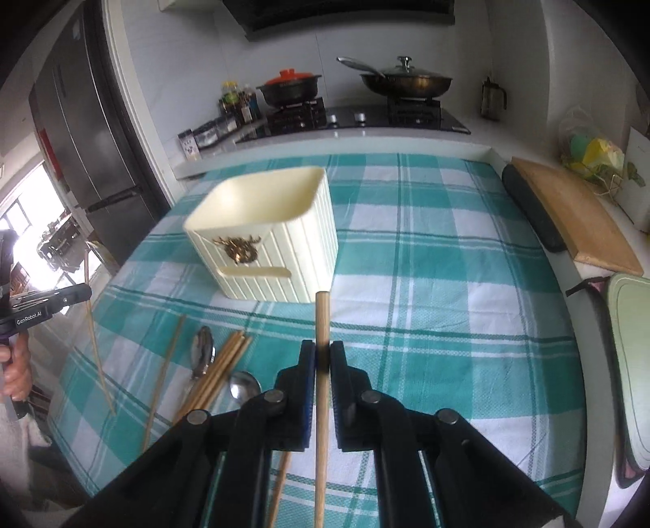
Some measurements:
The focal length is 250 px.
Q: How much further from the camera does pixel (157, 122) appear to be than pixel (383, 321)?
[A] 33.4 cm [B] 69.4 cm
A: A
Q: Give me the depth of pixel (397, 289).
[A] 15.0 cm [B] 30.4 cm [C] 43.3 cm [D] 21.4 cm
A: B
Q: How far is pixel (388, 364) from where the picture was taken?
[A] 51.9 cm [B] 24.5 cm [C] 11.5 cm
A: B
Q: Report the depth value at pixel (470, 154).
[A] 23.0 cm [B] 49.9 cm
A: B
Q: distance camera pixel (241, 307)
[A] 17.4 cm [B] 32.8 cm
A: B
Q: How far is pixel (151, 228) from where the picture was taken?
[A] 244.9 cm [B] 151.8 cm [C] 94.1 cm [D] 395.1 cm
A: C
